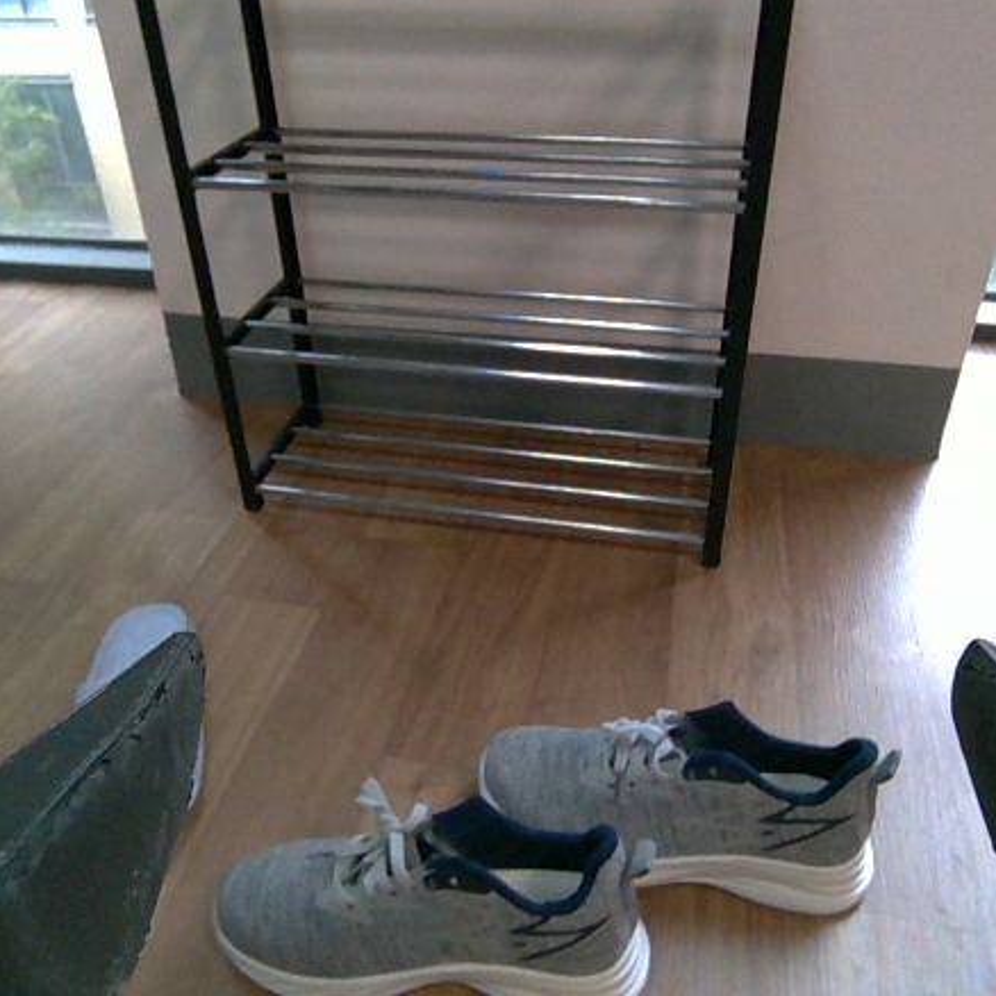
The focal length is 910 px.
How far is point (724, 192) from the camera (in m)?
0.89
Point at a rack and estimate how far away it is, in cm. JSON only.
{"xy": [637, 483], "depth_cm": 102.5}
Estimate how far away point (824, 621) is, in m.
0.83
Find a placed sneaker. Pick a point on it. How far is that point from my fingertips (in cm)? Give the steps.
Where the fingertips would meet: pixel (576, 664), depth ≈ 10.0 cm
Placed sneaker: pixel (760, 815), depth ≈ 57.5 cm
Forward = object depth - fingertip depth = 57.5 - 10.0 = 47.5 cm
Right of the fingertips ≈ 15.5 cm
Down from the fingertips ≈ 20.4 cm
Straight-line distance = sqrt(forward^2 + right^2 + down^2) = sqrt(47.5^2 + 15.5^2 + 20.4^2) = 54.0 cm
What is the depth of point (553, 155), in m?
0.91
